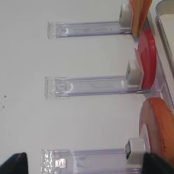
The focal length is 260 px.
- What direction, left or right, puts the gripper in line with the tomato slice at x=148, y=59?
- Right, I think.
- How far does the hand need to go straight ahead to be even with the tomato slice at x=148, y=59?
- 23.9 cm.
